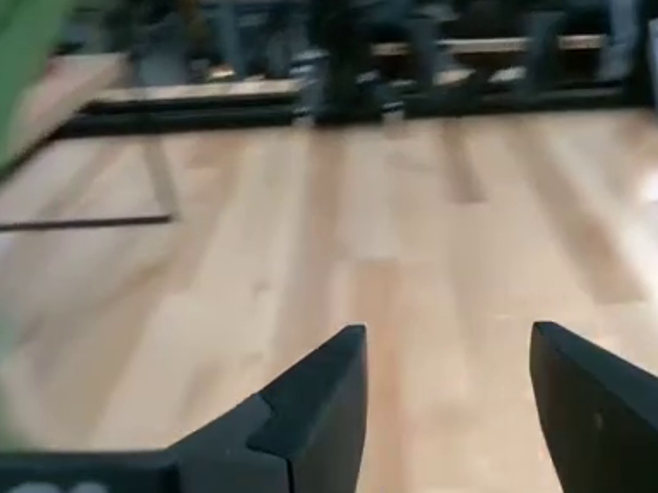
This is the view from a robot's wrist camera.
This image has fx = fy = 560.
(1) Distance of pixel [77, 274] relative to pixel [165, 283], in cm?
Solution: 7.8
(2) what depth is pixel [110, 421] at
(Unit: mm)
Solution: 339
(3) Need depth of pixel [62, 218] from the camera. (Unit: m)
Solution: 0.554
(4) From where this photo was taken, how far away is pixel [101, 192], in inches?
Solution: 23.3
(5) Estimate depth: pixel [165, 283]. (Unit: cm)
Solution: 45.0
